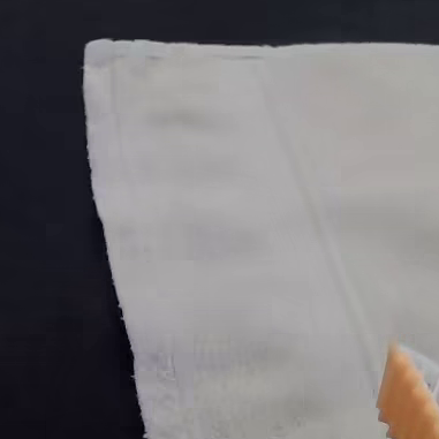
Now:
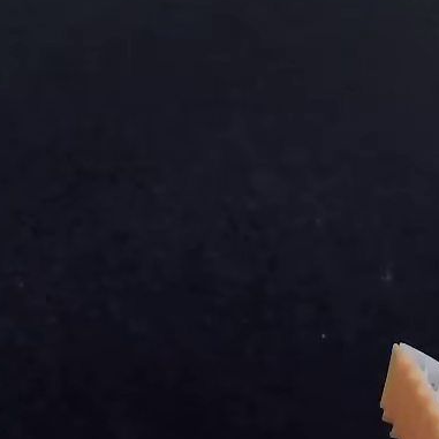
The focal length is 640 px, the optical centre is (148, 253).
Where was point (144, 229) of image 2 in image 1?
[28, 267]
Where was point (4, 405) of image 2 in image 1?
out of view
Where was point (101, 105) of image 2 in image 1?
[10, 137]
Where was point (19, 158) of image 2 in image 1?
out of view
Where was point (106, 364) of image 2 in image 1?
out of view
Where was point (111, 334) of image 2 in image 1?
out of view
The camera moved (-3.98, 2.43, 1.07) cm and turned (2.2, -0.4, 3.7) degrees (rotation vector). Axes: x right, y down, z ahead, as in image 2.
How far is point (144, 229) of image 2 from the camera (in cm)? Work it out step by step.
In image 1: (28, 267)
Lens distortion: small
With the camera's turn undone = (28, 267) rotated by (-2.2, 0.4, -3.7) degrees = (34, 299)
Disparity in x = 34 − 144 = -110 px
Pixels from centre = 34 − 148 = -114 px
Depth = (focal length × move right − pixels from centre × move ahead) ÷ disparity = (640 × (-3.98) − (-114) × 1.07) ÷ (-110) = (-2547.2 − (-121.98)) ÷ (-110) = -2425.22 ÷ (-110) = 22.0 cm
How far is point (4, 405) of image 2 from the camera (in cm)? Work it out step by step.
In image 1: out of view, so can't triangulate
Estimated depth ≈ 18.0 cm
